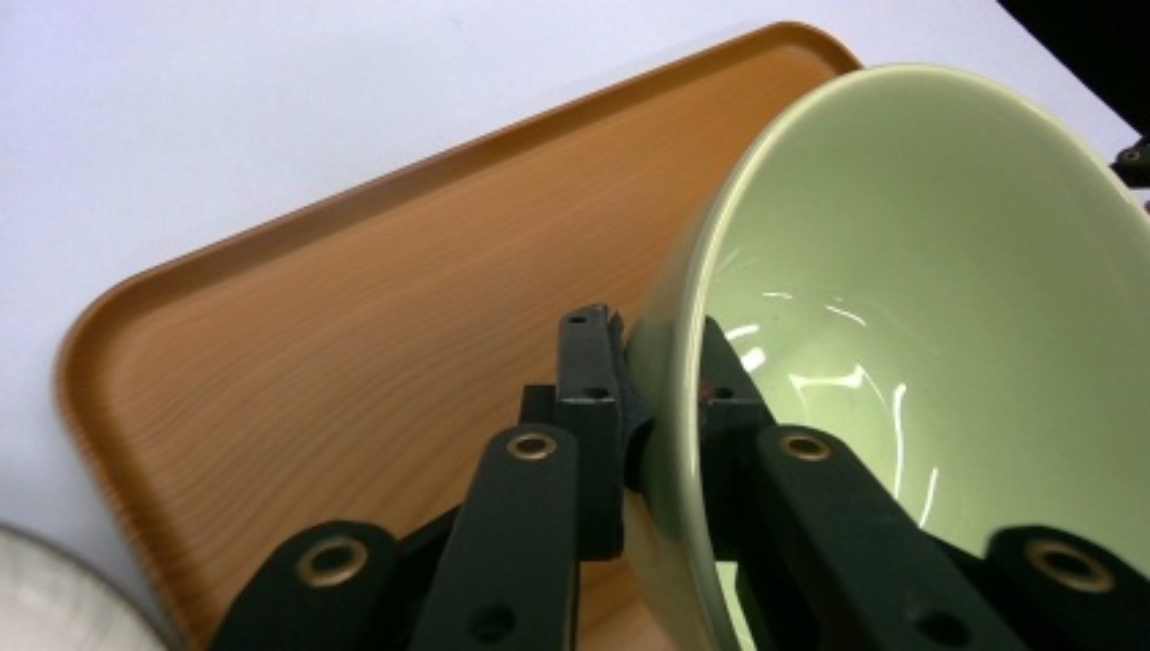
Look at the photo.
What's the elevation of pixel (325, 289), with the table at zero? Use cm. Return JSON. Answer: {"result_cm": 0.0}
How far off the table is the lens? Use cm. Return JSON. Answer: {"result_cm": 20.0}
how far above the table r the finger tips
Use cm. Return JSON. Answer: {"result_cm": 10.0}
